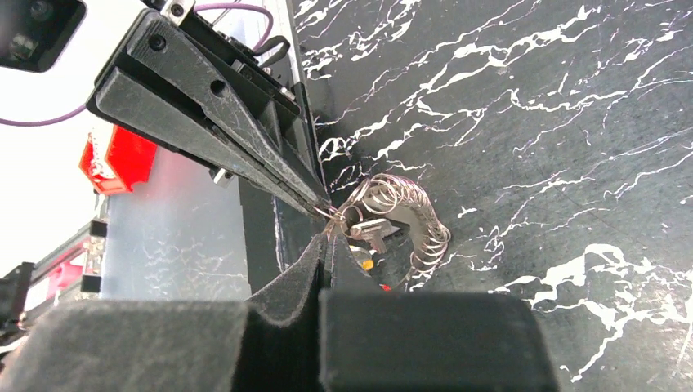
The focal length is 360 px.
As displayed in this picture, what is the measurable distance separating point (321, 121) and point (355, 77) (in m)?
0.064

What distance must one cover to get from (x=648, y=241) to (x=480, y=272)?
0.106 meters

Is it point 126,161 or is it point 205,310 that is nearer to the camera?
point 205,310

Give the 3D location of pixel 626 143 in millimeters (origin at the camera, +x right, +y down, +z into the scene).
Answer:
(194, -39, 244)

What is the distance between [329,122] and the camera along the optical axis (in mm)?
414

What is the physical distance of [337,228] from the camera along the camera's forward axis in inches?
6.78

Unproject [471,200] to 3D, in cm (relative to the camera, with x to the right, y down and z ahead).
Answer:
(10.4, 0.1, 29.4)

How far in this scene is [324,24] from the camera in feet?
1.560

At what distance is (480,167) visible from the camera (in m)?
0.297

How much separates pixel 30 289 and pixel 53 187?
0.910 feet

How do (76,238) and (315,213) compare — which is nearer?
(315,213)

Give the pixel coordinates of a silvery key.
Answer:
(373, 231)

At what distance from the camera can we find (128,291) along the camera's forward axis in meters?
0.571

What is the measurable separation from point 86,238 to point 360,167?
61.4 cm

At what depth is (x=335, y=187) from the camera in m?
0.381

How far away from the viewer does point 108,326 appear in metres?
0.032

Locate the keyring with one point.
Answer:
[413, 220]

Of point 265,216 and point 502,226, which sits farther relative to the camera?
point 265,216

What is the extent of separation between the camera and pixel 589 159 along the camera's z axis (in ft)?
0.831
